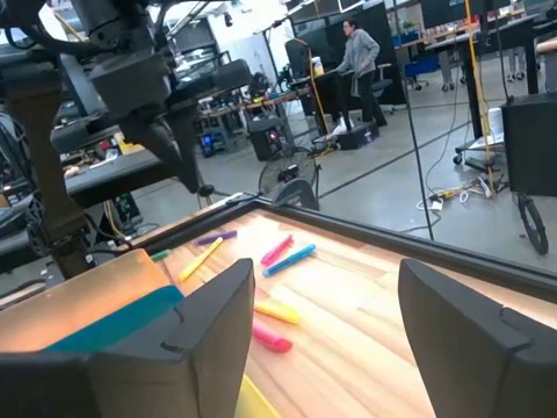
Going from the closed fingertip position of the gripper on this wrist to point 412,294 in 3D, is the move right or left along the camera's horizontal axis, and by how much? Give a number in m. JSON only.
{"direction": "right", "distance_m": 0.019}

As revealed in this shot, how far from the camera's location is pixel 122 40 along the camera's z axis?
1.018ft

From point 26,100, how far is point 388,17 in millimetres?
4289

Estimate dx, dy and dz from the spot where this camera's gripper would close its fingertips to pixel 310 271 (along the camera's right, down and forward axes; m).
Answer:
(0.029, 0.065, 0.400)

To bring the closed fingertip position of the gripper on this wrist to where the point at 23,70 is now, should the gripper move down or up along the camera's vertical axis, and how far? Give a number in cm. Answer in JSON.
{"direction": "up", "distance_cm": 18.9}

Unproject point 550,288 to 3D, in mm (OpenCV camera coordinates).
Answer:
(244, 71, 323)

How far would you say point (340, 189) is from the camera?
3.283 meters

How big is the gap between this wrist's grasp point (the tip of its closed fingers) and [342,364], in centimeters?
25.9

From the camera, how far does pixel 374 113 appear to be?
4.546 m

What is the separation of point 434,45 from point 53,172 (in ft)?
13.458

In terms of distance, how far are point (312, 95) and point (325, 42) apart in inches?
24.37

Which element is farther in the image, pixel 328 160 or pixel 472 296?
pixel 328 160

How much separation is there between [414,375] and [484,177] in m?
2.588

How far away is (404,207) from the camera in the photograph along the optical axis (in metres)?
2.530

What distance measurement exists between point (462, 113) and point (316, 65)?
1.747 metres

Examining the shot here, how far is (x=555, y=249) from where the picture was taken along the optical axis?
1.568 m

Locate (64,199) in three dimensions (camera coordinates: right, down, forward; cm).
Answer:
(-34.8, -1.6, 62.1)

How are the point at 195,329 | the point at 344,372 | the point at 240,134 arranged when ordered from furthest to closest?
the point at 240,134, the point at 344,372, the point at 195,329

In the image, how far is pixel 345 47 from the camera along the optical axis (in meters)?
4.305

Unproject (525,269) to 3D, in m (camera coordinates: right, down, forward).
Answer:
(0.241, 0.060, 0.354)

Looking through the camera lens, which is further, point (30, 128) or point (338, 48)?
point (338, 48)

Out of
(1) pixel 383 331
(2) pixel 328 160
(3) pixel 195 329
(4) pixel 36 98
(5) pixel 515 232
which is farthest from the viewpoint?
(2) pixel 328 160

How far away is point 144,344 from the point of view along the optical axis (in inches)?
2.37

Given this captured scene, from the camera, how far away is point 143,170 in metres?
0.996

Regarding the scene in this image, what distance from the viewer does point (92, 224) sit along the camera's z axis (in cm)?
72.5

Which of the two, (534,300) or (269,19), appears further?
(269,19)

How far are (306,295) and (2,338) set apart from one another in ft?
1.360
